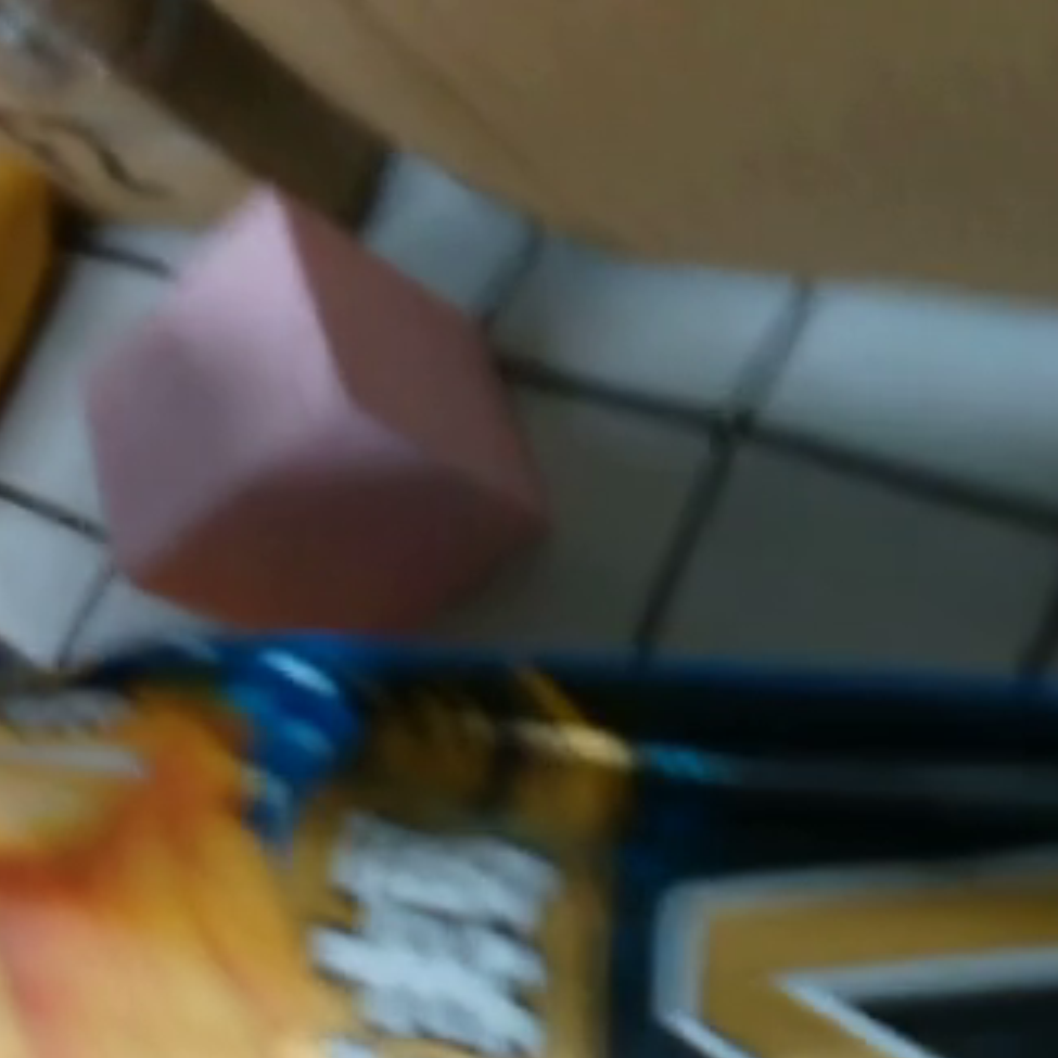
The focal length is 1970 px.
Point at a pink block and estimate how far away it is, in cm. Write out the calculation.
Position in the image: (310, 424)
Endpoints: (151, 317), (463, 594)
Apparent span = sqrt((463 - 151)^2 + (594 - 317)^2) = 417 px
True span: about 4.7 cm
Depth = focal length * true span / apparent span = 1970 * 4.7 / 417 = 22.2 cm
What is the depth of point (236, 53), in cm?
25.0
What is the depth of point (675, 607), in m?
0.223
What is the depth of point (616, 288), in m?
0.242
